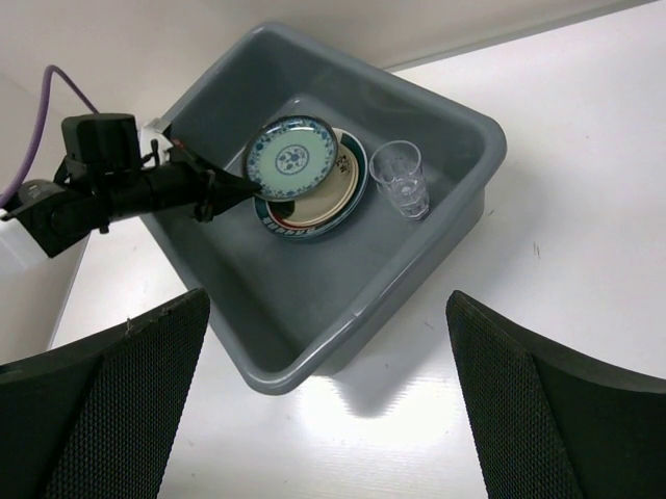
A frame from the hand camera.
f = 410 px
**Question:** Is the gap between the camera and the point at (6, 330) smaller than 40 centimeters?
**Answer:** No.

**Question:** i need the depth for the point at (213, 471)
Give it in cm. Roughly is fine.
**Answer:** 54 centimeters.

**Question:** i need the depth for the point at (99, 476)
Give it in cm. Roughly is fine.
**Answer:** 8 centimeters.

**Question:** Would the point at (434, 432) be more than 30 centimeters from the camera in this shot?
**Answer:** Yes.

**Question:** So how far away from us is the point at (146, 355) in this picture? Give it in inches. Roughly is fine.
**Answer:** 4 inches.

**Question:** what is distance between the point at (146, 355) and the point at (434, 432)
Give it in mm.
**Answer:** 428 millimeters.

